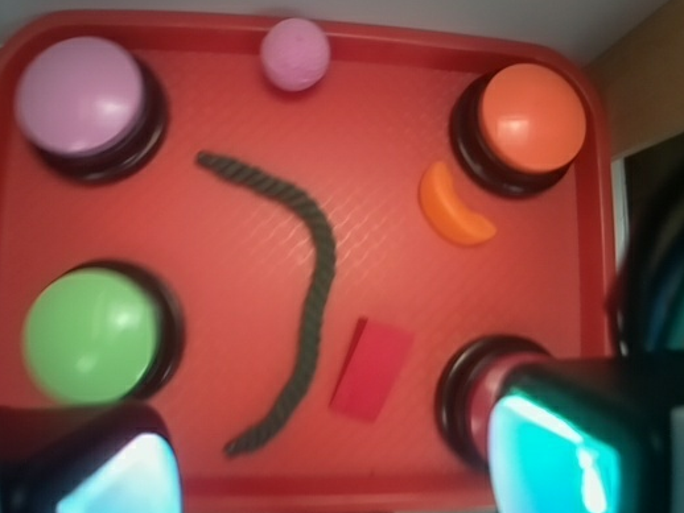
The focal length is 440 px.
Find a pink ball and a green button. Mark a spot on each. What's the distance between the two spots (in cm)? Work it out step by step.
Pink ball: pixel (295, 48), depth ≈ 24.7 cm
Green button: pixel (91, 329), depth ≈ 21.6 cm
Offset in the image plane ≈ 18.8 cm
Depth offset = 24.7 − 21.6 = 3.1 cm
Total distance = √(offset in the image plane² + depth offset²) = √(18.8² + 3.1²) = 19.1 cm
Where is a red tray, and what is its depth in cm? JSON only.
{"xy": [355, 140], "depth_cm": 27.9}
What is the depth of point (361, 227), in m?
0.274
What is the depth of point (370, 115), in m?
0.282
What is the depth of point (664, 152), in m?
0.276
